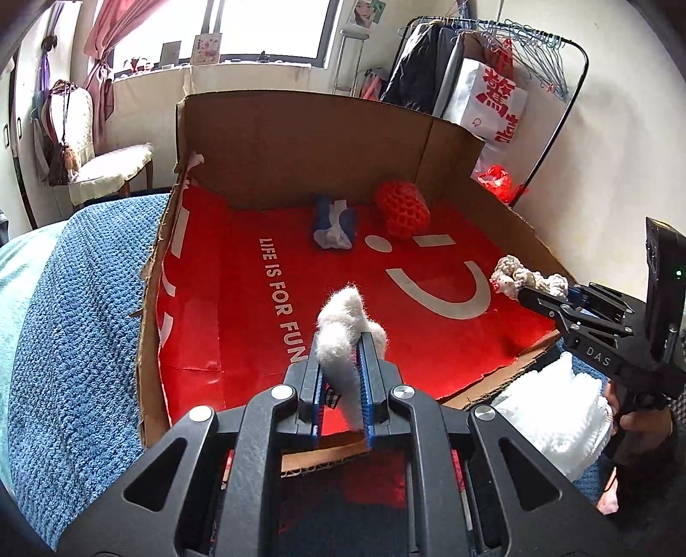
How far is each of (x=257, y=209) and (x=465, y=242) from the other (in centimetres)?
27.1

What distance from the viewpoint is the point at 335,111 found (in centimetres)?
23.4

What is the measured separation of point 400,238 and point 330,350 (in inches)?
8.60

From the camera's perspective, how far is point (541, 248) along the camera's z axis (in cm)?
23.7

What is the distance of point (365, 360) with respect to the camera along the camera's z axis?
96 millimetres

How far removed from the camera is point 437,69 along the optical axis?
82.1cm

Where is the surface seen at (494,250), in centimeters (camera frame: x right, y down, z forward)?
(19.9, -3.0, 30.1)

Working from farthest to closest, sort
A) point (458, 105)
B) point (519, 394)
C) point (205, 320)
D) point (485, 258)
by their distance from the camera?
point (458, 105) → point (485, 258) → point (205, 320) → point (519, 394)

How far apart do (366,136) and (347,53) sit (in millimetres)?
1635

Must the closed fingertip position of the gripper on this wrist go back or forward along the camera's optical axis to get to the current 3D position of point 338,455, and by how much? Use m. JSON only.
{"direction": "back", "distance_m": 0.033}

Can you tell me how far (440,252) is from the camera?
1.002ft

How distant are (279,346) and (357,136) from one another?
0.749 ft

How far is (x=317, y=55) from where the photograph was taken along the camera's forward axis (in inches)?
52.37

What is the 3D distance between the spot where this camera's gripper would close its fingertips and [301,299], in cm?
8.5

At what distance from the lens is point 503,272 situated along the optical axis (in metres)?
0.206

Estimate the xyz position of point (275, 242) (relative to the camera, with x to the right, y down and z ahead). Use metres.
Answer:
(-0.064, -0.031, 0.254)

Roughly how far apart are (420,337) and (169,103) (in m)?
1.870

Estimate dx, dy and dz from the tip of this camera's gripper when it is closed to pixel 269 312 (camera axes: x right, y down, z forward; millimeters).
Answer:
(-53, -6, 62)

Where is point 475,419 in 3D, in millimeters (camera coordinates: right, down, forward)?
(39, 42, 61)

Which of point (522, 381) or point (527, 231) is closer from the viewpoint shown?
point (522, 381)

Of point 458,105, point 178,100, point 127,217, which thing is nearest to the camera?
point 127,217

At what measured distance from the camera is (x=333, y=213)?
27.2 cm

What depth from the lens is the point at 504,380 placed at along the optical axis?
5.50 inches

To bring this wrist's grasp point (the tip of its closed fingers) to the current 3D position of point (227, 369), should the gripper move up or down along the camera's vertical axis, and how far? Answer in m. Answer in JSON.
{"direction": "down", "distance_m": 0.023}

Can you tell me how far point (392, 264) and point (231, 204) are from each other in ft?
0.614

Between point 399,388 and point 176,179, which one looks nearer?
point 399,388

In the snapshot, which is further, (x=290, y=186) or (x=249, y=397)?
(x=290, y=186)
